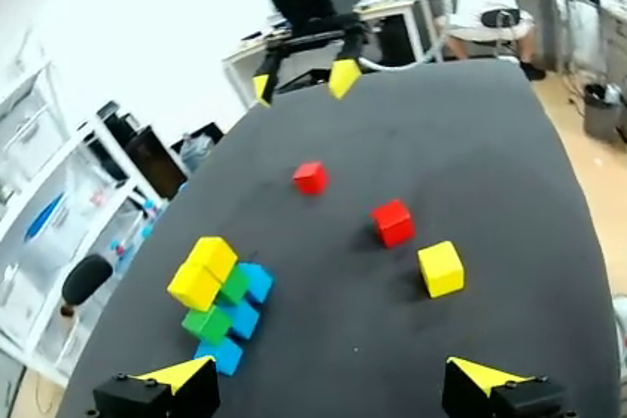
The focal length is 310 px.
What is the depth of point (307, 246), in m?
0.357
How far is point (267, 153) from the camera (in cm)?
55.1
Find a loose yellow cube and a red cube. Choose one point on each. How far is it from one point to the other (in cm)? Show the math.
Loose yellow cube: at (443, 267), depth ≈ 23.9 cm
Red cube: at (393, 223), depth ≈ 29.1 cm
Gap in the image plane ≈ 4.8 cm
Depth gap = 29.1 - 23.9 = 5.2 cm
Distance = √(gap in the image plane² + depth gap²) = √(4.8² + 5.2²) = 7.1 cm
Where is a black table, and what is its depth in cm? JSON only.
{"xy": [492, 152], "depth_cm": 34.7}
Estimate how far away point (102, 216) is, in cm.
129.7
